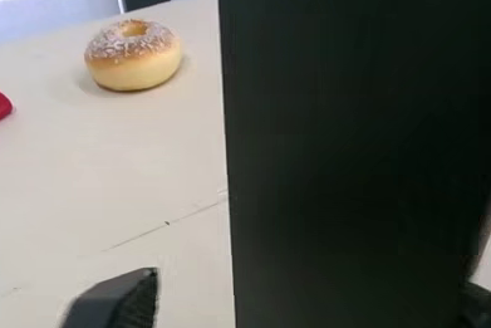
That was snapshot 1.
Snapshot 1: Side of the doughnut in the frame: left.
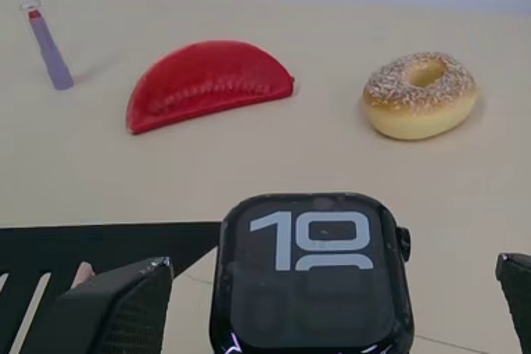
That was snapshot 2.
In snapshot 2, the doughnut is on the right.
